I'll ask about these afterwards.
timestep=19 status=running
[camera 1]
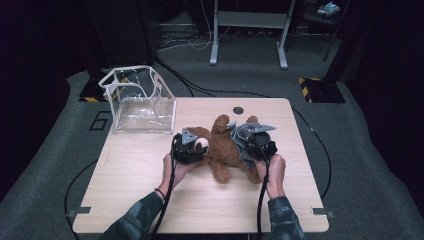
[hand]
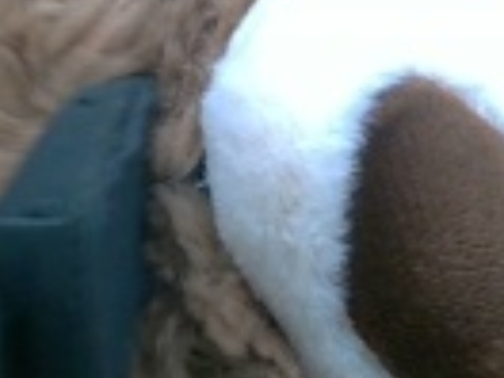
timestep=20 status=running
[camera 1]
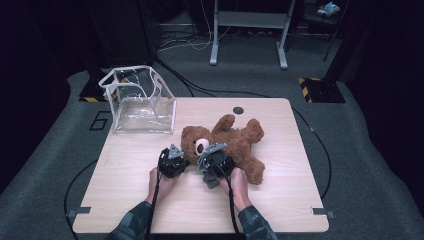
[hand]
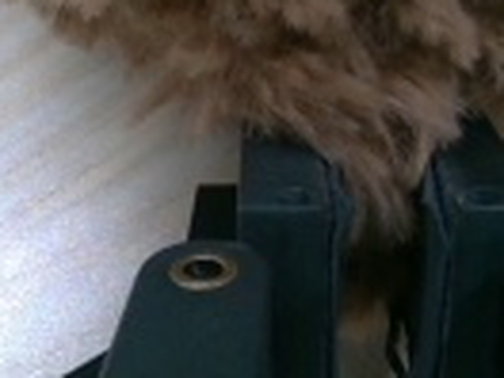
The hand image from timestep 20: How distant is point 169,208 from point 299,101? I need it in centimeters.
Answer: 4.3
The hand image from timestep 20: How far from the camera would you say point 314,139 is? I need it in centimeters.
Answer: 8.2
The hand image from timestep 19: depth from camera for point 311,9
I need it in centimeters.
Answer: 8.9
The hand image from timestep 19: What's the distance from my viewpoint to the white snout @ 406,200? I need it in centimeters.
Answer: 8.4
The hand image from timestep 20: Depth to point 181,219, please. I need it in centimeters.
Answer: 11.8
